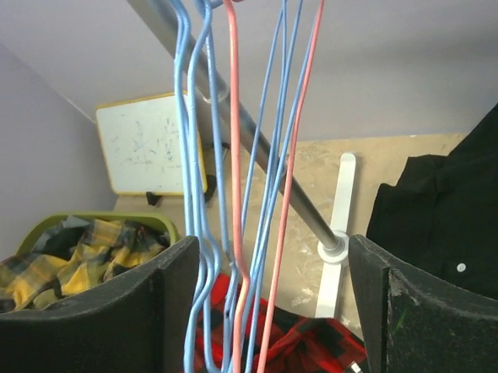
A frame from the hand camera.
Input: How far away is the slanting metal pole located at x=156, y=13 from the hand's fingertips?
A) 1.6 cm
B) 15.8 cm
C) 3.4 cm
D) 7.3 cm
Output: B
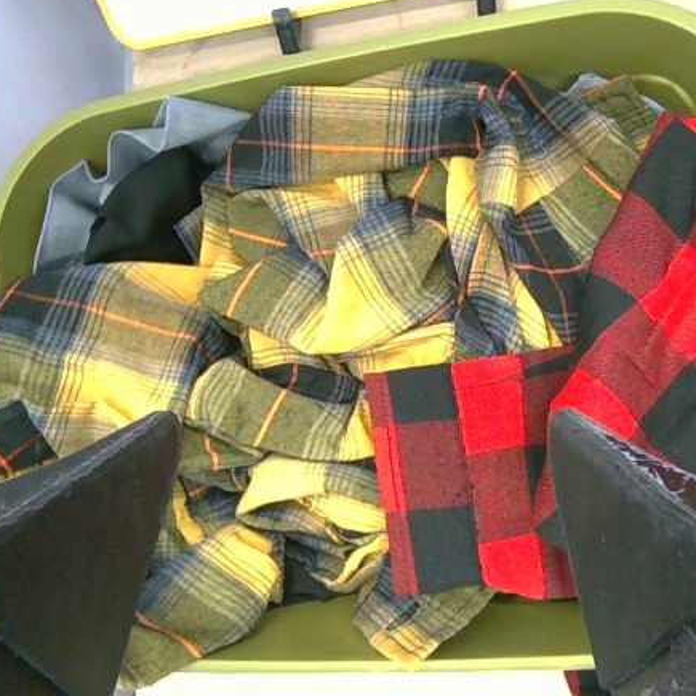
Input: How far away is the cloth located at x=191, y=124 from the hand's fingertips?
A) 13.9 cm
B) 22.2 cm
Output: B
